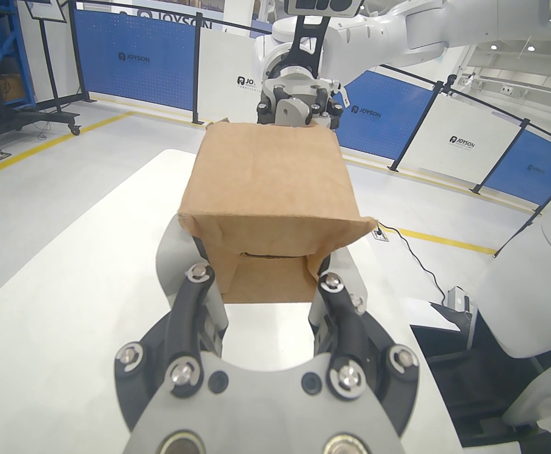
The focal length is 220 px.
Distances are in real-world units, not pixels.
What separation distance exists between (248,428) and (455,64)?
495.7 cm

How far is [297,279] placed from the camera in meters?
0.131

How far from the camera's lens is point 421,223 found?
2.140 metres

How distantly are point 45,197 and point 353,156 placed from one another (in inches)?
132.24

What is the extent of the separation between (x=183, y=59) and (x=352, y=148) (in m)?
2.459

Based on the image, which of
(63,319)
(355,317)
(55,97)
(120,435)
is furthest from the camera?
(55,97)

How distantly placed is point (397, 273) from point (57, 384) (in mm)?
1676

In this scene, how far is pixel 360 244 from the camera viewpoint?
1.765ft

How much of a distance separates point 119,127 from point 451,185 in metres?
4.514

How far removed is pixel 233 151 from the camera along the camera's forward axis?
10.6 centimetres

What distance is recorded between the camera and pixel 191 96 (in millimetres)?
2713

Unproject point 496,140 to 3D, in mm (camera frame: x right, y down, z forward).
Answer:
(3126, -1228, 2977)

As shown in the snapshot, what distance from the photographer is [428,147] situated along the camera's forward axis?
3104mm

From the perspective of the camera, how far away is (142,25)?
7.393 ft

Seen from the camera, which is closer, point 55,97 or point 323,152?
point 323,152

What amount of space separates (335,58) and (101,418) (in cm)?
52.5

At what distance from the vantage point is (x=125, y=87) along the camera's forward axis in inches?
104.49

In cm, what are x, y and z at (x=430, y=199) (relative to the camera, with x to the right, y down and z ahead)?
(189.7, -33.8, 268.8)

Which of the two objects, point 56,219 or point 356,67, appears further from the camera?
point 56,219

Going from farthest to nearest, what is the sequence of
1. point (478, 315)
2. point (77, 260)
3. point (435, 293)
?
point (435, 293) → point (478, 315) → point (77, 260)

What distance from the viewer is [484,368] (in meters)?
0.564

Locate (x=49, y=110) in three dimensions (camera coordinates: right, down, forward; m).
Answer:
(-2.476, -1.282, 2.118)

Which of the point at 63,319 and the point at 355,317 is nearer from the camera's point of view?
the point at 355,317
